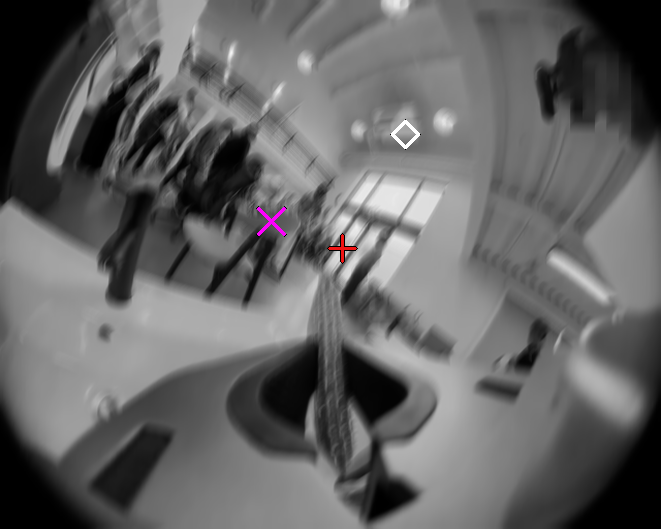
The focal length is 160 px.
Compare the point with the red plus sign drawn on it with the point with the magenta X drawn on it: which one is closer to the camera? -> the point with the magenta X drawn on it
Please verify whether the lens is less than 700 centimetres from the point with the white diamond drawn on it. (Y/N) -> Y
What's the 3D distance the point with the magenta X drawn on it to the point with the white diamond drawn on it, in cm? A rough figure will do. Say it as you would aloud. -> five hundred five centimetres
